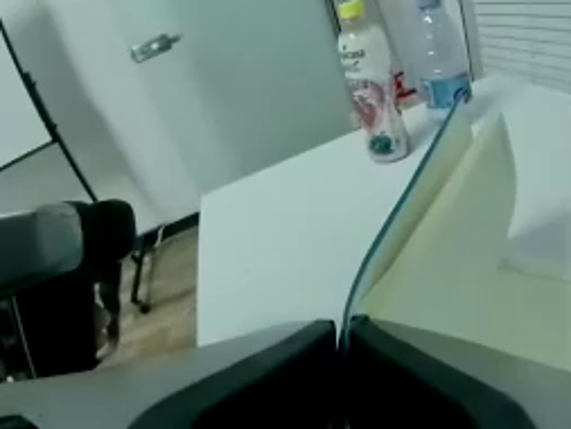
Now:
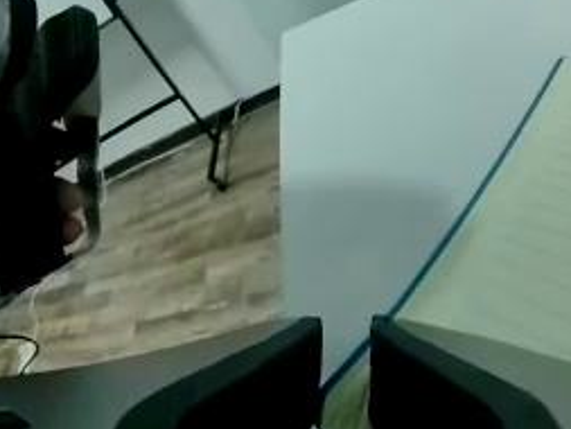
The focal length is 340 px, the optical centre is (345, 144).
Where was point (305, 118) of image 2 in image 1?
[213, 261]
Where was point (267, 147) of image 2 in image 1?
[186, 272]
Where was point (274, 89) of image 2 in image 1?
[193, 216]
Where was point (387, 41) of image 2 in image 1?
[263, 212]
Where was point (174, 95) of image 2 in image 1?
hidden
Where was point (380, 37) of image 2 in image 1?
[260, 208]
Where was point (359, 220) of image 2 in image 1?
[235, 312]
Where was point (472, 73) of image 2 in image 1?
[299, 236]
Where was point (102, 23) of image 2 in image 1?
[41, 147]
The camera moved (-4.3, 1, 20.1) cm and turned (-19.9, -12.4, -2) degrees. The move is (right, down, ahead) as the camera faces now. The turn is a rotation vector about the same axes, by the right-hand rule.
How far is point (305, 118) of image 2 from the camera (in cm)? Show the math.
In image 1: (213, 261)
Lens distortion: too large to triangulate
Estimated depth ≈ 22.6 cm
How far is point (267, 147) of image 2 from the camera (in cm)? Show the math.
In image 1: (186, 272)
Lens distortion: too large to triangulate
Estimated depth ≈ 158.4 cm
